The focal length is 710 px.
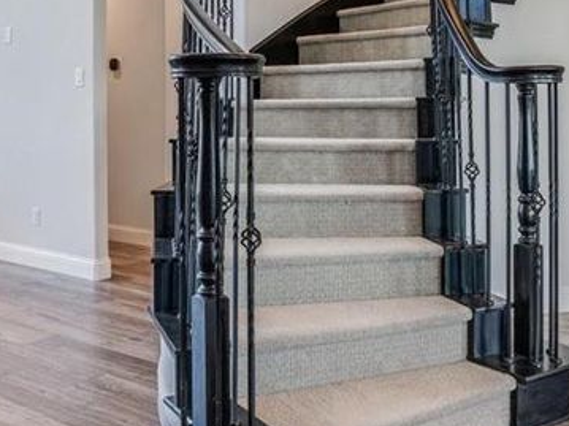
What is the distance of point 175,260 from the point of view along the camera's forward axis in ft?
8.48

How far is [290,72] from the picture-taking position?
11.9 feet

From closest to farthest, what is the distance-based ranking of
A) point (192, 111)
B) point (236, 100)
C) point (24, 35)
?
point (192, 111), point (236, 100), point (24, 35)

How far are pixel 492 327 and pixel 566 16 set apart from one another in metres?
1.93

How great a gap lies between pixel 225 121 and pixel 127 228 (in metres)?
3.96

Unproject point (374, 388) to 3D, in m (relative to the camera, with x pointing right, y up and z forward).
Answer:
(0.28, -0.55, 2.39)

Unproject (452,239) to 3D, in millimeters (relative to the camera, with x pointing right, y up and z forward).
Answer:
(643, -91, 2827)

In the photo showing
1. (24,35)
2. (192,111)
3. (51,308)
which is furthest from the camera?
(24,35)

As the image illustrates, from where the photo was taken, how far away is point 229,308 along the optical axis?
1933mm

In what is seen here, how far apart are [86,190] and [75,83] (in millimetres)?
725

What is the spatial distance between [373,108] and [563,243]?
140cm

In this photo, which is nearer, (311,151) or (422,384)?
(422,384)

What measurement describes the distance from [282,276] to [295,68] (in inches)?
55.2

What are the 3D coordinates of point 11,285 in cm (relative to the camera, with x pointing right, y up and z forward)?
(-170, -44, 444)

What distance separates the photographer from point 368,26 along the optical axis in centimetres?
413

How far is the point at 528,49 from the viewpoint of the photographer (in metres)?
3.71

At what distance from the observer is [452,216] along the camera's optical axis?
9.34 feet

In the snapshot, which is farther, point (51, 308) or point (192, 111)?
point (51, 308)

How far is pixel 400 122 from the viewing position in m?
3.25

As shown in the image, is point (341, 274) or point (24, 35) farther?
point (24, 35)

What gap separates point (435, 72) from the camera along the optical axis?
303cm

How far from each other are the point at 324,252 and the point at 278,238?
0.28 m

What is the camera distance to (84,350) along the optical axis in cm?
324
